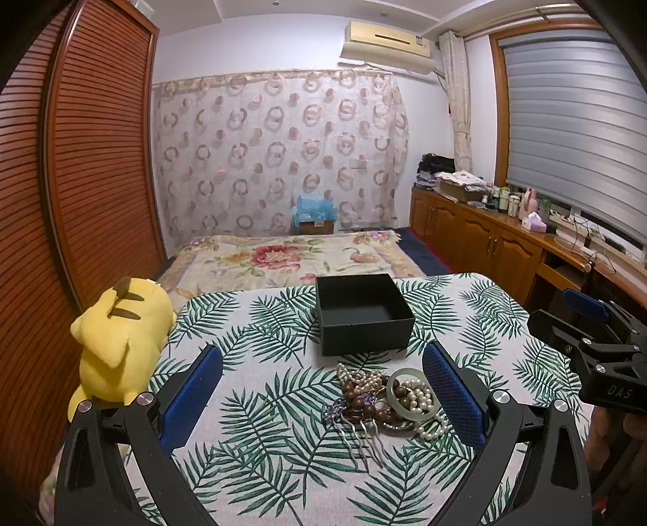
Q: In terms of depth, which comes first from the camera: the bed near (283,255) or the metal hair comb near (360,439)?
A: the metal hair comb
Q: camera to the yellow plush toy near (121,338) distance pls
(in millimeters)
A: 421 mm
Q: In this picture, how far from the camera is the spot at (462,242)? (in millimeters)
A: 1652 mm
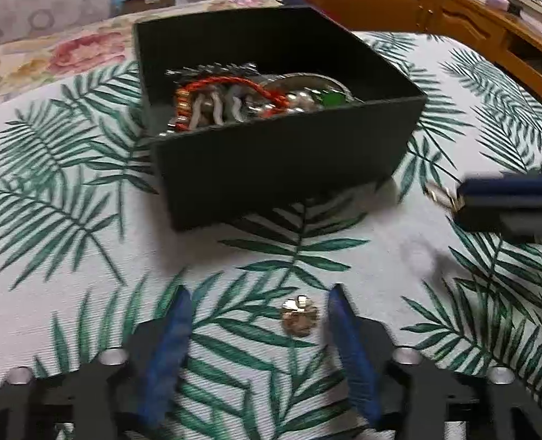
Q: In terms of depth, which comes first from the camera: the small gold flower-shaped earring near (299,316) or the spot at (47,87)?
A: the small gold flower-shaped earring near (299,316)
Q: camera to the spot at (422,47) distance pls
(in millimeters)
A: 323 mm
Q: In this picture, how far from the camera is the spot at (316,317)? (in millimeters)
A: 130 mm
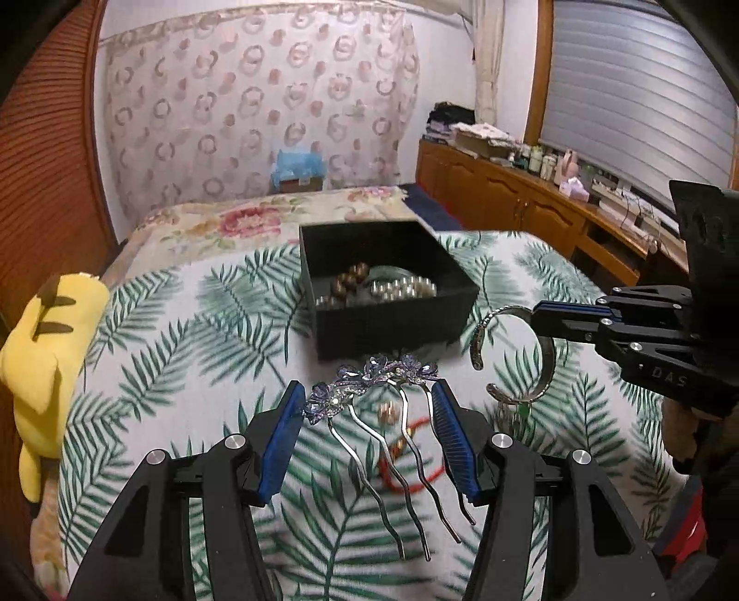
Q: In terms of depth, which comes first from the camera: the spot at (202,167) or the silver hair comb near (372,380)?
A: the silver hair comb near (372,380)
Q: camera to the open black box near (388,286) distance pls
(in millimeters)
A: 263 mm
Q: In this picture, how far from the camera is the spot at (246,137)? (in millimeters)
A: 1548 mm
